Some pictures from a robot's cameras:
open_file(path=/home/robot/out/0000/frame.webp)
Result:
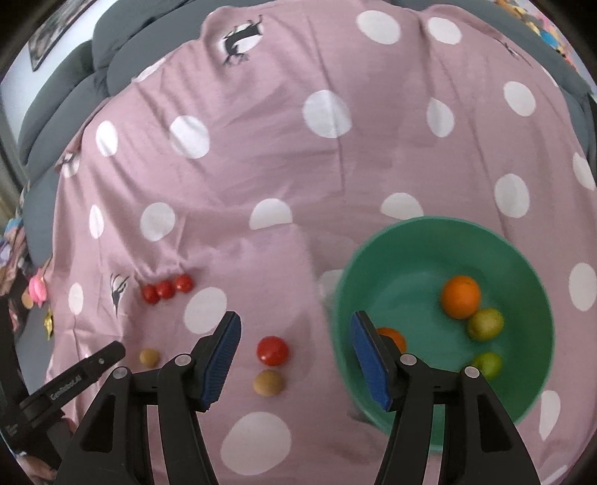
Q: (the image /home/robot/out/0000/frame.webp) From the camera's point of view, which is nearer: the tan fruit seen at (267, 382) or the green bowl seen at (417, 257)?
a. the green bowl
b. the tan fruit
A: b
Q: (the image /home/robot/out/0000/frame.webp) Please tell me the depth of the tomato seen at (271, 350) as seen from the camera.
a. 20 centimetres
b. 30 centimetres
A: a
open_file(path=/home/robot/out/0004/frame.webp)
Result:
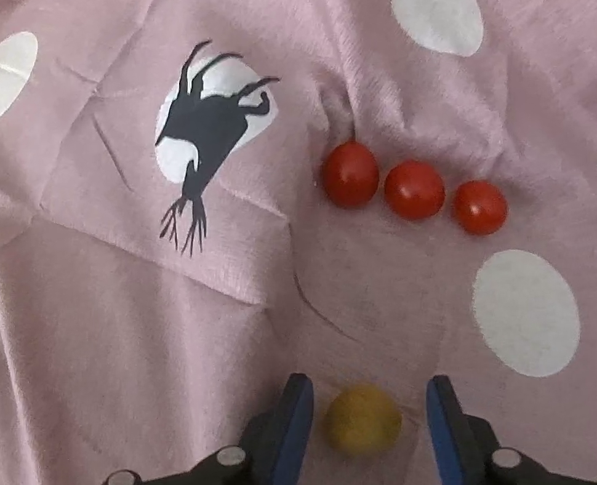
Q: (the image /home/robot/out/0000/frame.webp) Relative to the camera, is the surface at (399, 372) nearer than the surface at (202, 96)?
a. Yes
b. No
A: a
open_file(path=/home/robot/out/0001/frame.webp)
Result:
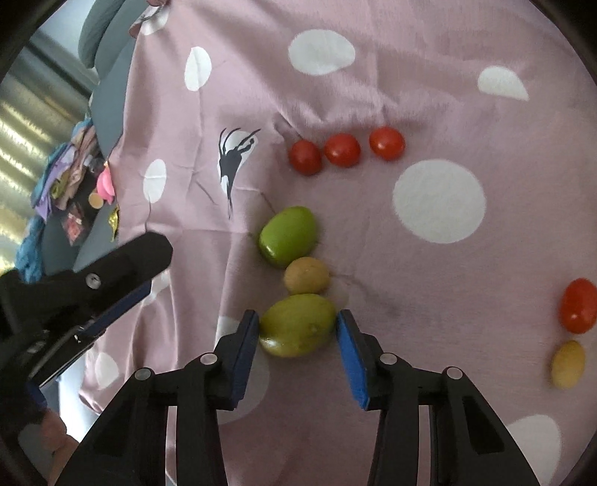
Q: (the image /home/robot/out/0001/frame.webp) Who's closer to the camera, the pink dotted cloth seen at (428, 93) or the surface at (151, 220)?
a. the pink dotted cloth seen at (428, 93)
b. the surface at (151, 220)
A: a
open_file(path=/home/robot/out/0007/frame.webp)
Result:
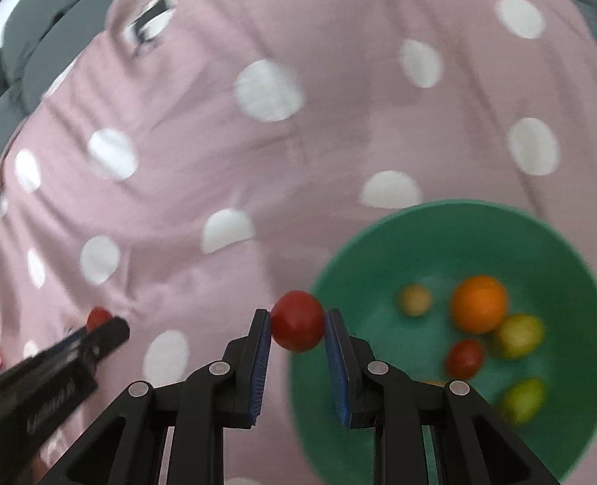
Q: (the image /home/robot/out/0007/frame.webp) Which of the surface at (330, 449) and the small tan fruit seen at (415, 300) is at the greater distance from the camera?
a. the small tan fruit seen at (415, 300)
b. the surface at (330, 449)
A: a
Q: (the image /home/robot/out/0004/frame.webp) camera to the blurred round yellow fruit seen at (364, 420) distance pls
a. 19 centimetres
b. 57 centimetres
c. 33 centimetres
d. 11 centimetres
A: d
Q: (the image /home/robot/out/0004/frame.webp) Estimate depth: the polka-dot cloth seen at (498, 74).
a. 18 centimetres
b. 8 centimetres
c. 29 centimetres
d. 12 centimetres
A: a
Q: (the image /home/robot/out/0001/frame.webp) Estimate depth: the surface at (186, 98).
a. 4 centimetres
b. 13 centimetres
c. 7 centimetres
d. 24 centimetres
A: d
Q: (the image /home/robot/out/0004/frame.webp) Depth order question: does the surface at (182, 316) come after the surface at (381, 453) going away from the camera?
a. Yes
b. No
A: a
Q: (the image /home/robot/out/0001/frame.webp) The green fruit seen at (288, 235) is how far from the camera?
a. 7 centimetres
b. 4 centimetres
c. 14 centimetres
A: c
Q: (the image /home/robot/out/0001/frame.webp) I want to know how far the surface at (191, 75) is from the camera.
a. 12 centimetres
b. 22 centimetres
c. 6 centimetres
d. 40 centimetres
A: b
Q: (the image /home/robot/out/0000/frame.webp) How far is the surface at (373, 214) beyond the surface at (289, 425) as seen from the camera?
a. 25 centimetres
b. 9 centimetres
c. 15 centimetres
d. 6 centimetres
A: c
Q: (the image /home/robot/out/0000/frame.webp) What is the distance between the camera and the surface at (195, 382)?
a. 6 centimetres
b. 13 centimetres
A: a
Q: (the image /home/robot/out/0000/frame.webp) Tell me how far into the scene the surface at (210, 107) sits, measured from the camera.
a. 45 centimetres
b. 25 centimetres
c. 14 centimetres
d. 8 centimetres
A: b
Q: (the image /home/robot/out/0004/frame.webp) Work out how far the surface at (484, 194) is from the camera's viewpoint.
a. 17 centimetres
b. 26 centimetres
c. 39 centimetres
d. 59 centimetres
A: a
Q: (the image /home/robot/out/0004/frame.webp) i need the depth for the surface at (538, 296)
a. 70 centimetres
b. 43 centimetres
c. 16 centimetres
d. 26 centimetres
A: c
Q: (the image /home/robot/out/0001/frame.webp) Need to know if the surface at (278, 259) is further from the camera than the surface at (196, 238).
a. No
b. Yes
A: a
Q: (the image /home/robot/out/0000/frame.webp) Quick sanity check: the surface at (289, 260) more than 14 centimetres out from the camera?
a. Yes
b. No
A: a
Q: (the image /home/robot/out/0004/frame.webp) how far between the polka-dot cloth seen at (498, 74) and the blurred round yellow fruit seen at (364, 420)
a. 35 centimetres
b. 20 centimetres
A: b
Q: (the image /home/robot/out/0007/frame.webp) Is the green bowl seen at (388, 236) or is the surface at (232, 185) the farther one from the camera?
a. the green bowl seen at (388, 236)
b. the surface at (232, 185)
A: b
